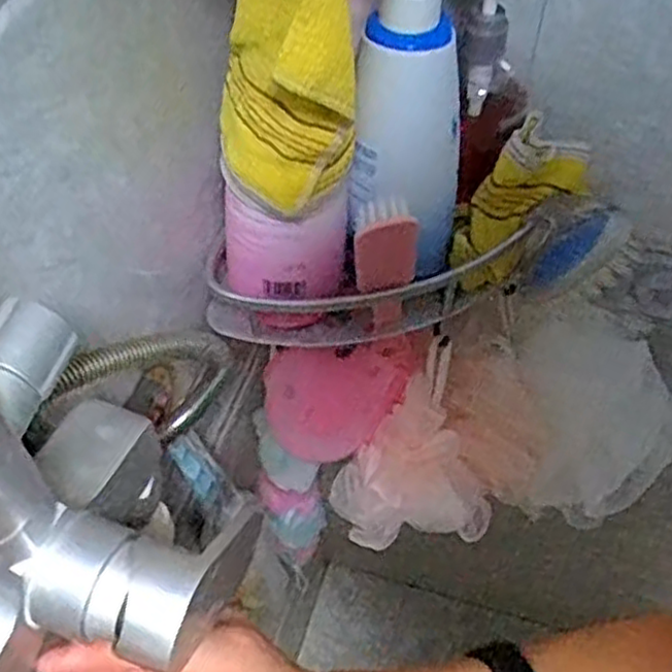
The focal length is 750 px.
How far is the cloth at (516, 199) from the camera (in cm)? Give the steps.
Edge pixels: (570, 143), (461, 290)
Actual size ≈ 11.2 cm
Size in the image = √((570 - 461)² + (290 - 143)²) = 183 px
Depth = focal length × actual size / size in the image = 750 × 11.2 / 183 = 45.9 cm
